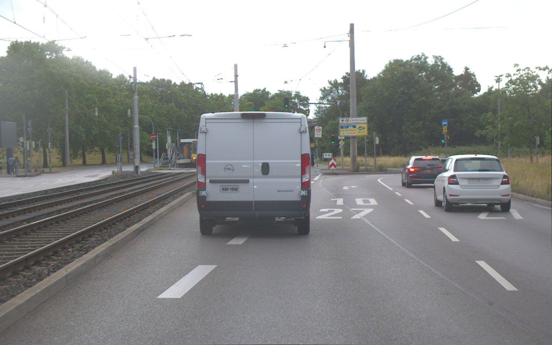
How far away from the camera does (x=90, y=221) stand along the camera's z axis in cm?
2145

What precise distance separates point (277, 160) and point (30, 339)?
9.30 metres

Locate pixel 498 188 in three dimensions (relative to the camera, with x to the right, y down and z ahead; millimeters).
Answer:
(5435, 475, 23873)

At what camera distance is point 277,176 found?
16.6m

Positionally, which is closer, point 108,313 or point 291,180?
point 108,313

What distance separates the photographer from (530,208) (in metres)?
23.7

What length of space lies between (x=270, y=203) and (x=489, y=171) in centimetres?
903

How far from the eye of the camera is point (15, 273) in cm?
1213

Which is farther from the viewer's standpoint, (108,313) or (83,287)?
(83,287)

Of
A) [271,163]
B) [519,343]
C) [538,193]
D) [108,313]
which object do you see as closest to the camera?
[519,343]

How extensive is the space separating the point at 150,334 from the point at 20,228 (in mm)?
11700

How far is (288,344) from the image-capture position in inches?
296

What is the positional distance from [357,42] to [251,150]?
63.5m

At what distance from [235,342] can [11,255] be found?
7.85m

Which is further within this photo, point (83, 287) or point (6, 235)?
point (6, 235)

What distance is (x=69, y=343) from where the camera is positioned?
293 inches

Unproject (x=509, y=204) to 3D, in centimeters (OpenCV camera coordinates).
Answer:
(594, 90, 2492)

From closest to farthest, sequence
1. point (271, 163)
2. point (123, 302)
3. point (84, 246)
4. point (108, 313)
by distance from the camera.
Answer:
1. point (108, 313)
2. point (123, 302)
3. point (84, 246)
4. point (271, 163)

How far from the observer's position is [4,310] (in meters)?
8.26

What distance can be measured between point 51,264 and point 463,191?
14.4 metres

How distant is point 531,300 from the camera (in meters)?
9.67

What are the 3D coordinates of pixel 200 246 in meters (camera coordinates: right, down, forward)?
(-1.11, 1.16, 14.93)

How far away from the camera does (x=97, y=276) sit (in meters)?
11.4
